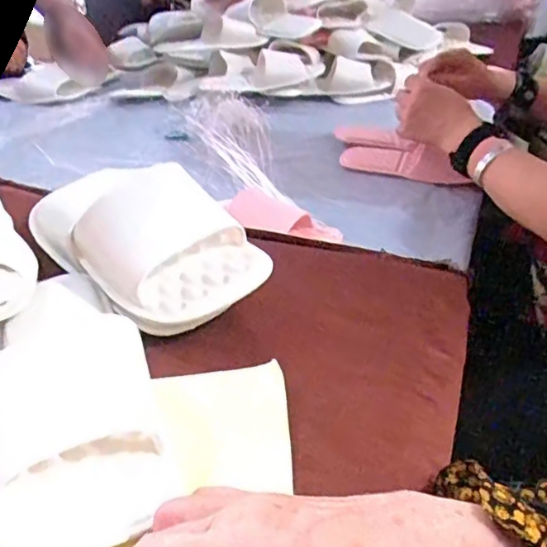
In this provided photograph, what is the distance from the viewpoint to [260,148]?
820 mm

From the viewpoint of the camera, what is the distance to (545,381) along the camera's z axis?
2.382 ft

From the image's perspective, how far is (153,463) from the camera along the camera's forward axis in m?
0.300

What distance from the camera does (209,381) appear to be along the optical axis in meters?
0.346

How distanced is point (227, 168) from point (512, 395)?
0.508 meters

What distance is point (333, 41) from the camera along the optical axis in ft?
4.095

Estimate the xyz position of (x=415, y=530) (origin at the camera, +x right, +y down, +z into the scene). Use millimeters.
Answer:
(57, 104, 227)

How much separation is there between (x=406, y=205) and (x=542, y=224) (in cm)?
17.6

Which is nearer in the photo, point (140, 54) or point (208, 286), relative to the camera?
point (208, 286)

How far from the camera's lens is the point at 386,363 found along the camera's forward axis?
14.66 inches

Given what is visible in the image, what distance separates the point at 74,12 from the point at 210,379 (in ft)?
4.251

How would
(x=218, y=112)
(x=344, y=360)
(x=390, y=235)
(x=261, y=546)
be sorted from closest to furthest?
(x=261, y=546), (x=344, y=360), (x=390, y=235), (x=218, y=112)

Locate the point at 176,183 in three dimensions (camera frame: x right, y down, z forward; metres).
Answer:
(-0.077, -0.071, 0.443)

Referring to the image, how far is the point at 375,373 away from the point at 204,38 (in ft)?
3.480

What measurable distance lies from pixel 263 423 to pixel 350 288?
0.141m

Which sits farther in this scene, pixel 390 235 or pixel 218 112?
pixel 218 112

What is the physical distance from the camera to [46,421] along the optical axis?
1.029 ft

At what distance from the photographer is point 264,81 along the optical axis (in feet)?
3.511

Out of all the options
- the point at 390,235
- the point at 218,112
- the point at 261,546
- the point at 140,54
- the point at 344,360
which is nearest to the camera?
the point at 261,546

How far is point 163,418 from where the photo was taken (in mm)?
323

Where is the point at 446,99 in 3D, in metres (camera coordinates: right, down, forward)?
(0.224, -0.225, 0.728)

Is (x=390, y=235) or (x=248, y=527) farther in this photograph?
(x=390, y=235)

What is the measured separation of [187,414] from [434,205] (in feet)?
1.718
